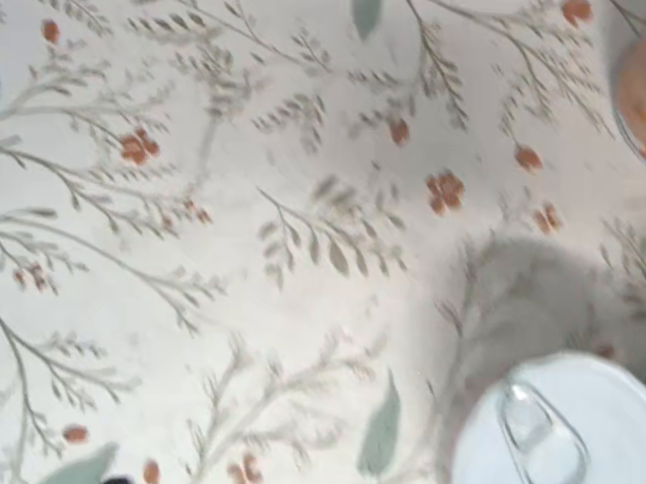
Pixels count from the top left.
**Question:** What depth does the camera see the spot at column 315, row 380 at? Use a full sentence.
**Answer:** As far as I can tell, the spot at column 315, row 380 is 27.5 cm from the camera.

**Question:** Camera distance of the spot at column 192, row 480? Use a full sentence.
**Answer:** The z-distance from the camera to the spot at column 192, row 480 is 27.4 cm.

**Question:** Let me know the depth of the spot at column 623, row 280. Use a full sentence.
**Answer:** Measured from the camera, the spot at column 623, row 280 is 26.6 cm away.

**Question:** what depth is the spot at column 304, row 103 at
Use a full sentence.
**Answer:** Measured from the camera, the spot at column 304, row 103 is 29.2 cm away.

**Question:** Give me the depth of the spot at column 441, row 15. Use a full sentence.
**Answer:** Looking through the camera, the spot at column 441, row 15 is about 29.3 cm away.

